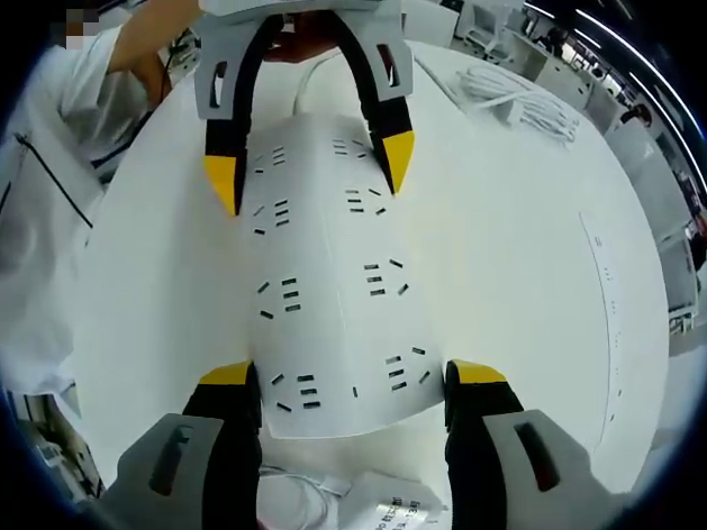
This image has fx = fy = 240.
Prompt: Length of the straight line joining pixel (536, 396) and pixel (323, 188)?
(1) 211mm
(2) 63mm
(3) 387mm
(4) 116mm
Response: (1) 211mm

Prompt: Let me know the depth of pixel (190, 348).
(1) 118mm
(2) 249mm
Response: (1) 118mm

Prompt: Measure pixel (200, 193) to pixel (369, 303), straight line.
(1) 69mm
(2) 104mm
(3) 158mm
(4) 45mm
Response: (3) 158mm

